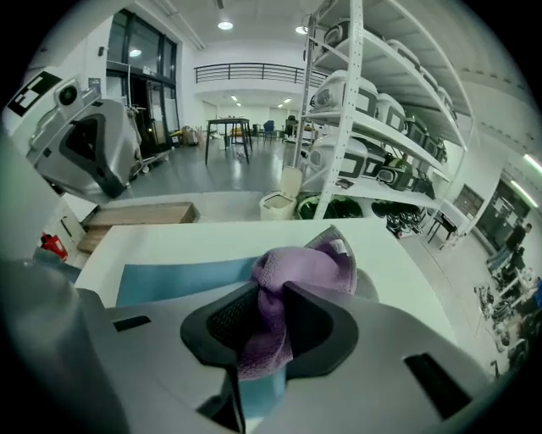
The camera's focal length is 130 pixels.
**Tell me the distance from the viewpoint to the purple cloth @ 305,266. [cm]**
It's 11.1 cm away.

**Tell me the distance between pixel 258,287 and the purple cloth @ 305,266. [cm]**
Around 4.6 cm.

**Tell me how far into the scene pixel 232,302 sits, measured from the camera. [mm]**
Looks like 71 mm.

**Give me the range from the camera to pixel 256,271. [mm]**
Pixel 256,271 sits about 106 mm away.

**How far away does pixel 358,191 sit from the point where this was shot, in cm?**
65.0 cm or so.

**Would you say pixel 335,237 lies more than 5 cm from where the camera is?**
yes

